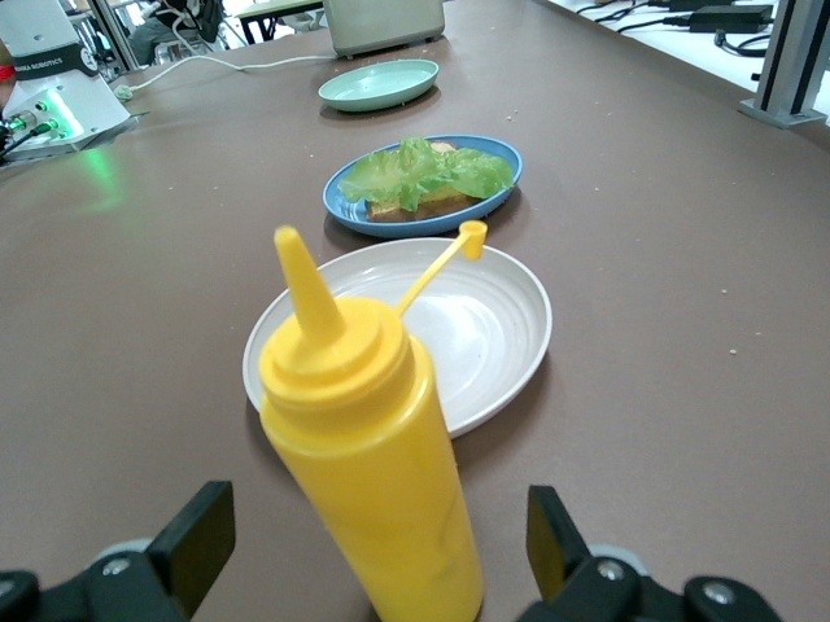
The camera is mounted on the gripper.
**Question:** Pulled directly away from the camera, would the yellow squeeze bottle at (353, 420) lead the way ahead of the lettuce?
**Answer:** No.

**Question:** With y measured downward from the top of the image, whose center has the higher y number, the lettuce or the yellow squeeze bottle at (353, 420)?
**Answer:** The yellow squeeze bottle.

